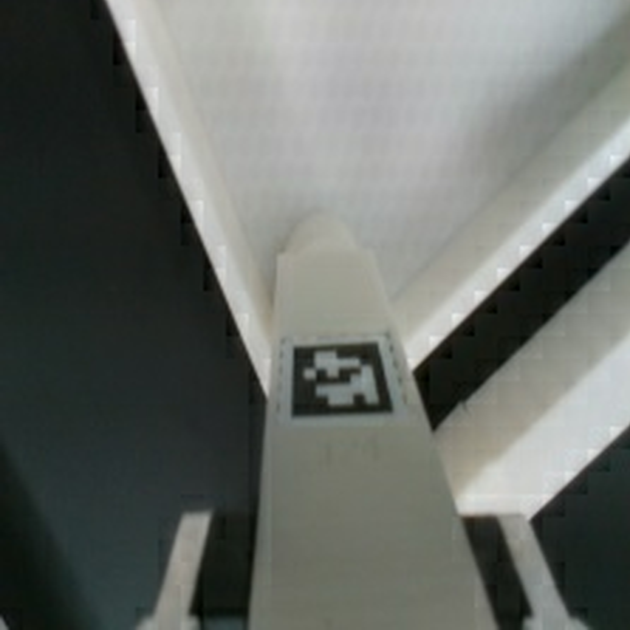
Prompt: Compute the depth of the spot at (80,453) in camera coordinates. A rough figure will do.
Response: Approx. 19 cm.

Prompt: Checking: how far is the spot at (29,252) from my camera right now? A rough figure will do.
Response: Approx. 17 cm.

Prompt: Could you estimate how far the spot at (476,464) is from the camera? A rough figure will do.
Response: Approx. 17 cm.

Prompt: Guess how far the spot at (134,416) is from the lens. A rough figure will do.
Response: Approx. 19 cm.

